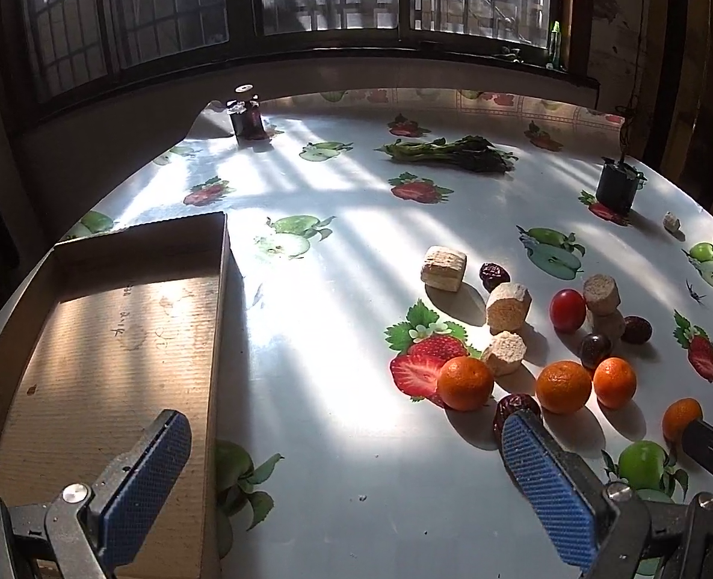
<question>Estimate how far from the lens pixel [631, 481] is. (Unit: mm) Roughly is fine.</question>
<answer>155 millimeters</answer>
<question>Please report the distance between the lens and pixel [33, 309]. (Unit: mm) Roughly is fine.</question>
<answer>246 millimeters</answer>
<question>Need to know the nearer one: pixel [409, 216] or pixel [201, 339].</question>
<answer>Pixel [201, 339]</answer>
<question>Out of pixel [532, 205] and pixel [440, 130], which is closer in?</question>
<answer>Pixel [532, 205]</answer>
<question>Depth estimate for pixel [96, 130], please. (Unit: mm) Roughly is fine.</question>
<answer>1243 millimeters</answer>
